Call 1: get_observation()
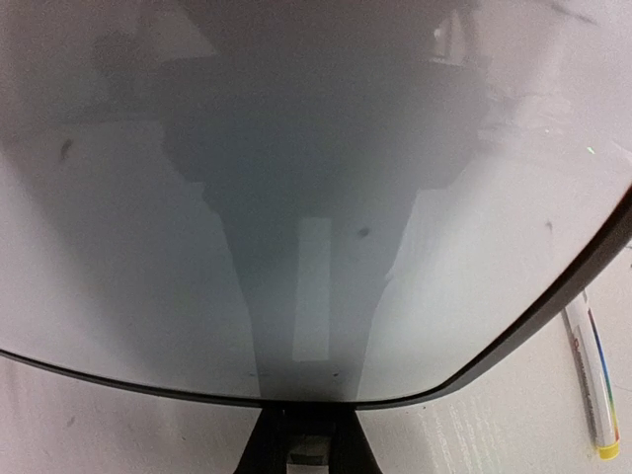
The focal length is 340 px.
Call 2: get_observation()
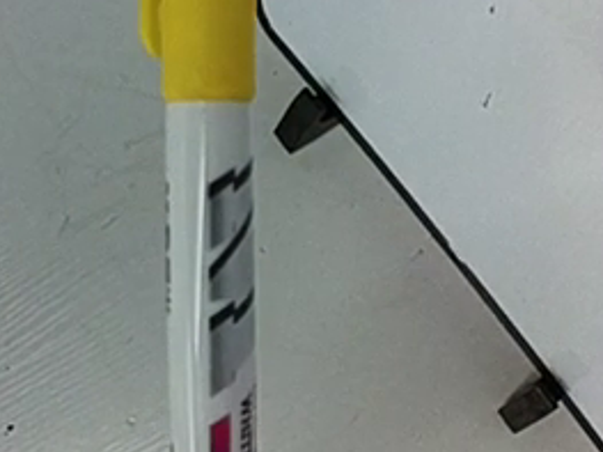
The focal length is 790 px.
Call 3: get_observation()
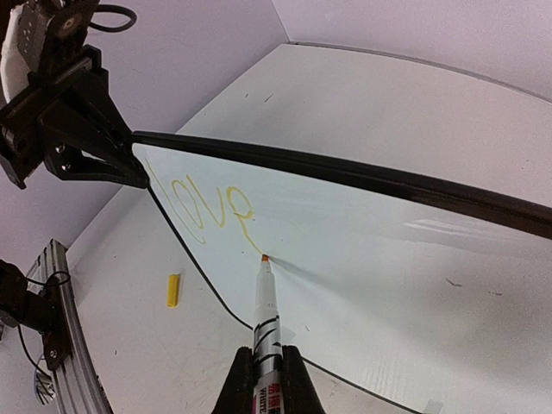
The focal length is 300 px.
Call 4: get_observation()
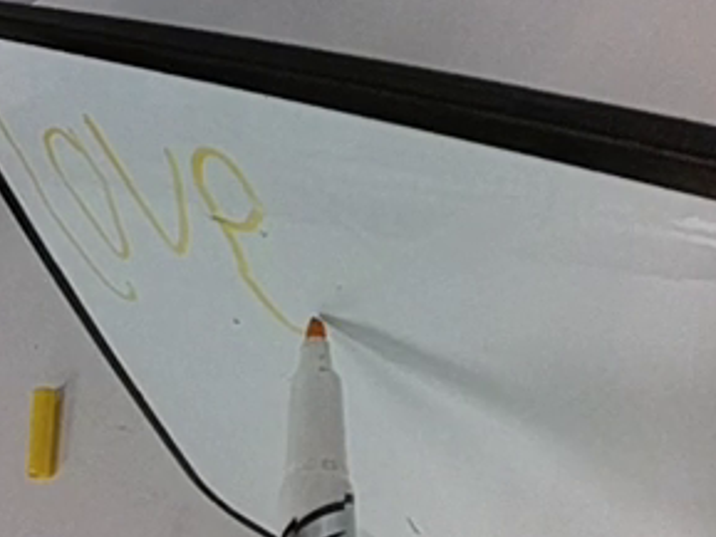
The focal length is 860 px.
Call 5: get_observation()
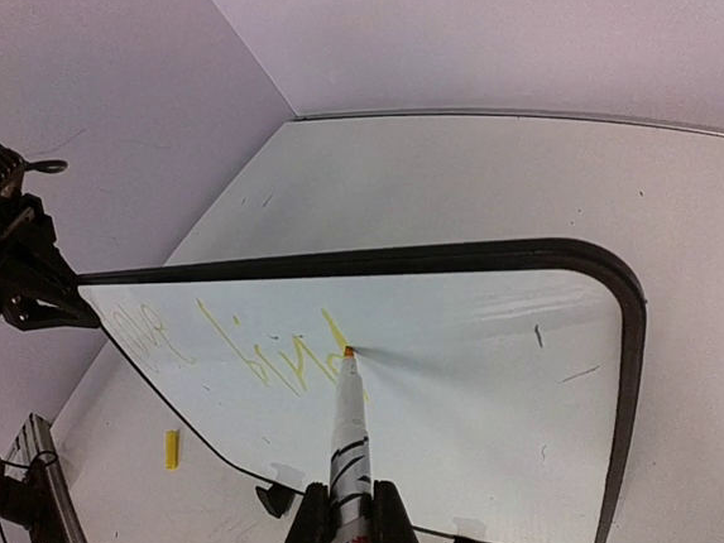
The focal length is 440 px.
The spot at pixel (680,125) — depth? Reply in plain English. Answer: The camera is 353mm from the spot at pixel (680,125).
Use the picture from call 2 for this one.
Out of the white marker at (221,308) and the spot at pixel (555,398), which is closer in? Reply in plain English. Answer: The white marker at (221,308) is nearer.
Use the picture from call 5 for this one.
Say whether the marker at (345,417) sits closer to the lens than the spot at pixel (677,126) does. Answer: Yes
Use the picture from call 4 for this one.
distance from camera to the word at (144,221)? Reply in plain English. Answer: I'd say 162mm.
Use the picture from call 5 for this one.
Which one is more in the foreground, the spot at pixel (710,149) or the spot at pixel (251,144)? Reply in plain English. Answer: It's the spot at pixel (710,149).
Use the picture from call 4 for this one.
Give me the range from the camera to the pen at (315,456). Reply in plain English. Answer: 115mm, roughly.
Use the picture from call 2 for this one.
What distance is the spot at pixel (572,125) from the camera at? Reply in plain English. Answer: Somewhere near 228mm.
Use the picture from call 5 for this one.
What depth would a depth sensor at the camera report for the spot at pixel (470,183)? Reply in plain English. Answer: Roughly 447mm from the viewpoint.
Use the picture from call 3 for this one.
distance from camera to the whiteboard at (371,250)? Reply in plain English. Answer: Roughly 91mm from the viewpoint.
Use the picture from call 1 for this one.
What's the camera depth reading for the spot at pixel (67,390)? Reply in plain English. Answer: It's about 97mm away.
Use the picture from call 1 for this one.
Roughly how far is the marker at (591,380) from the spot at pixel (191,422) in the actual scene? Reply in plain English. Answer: ~154mm
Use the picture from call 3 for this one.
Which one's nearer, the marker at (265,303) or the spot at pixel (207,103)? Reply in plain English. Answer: Pretty sure it's the marker at (265,303).
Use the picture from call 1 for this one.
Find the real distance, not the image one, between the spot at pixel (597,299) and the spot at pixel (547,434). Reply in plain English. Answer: Somewhere around 63mm.
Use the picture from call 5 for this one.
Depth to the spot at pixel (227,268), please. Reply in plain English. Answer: 143mm, roughly.
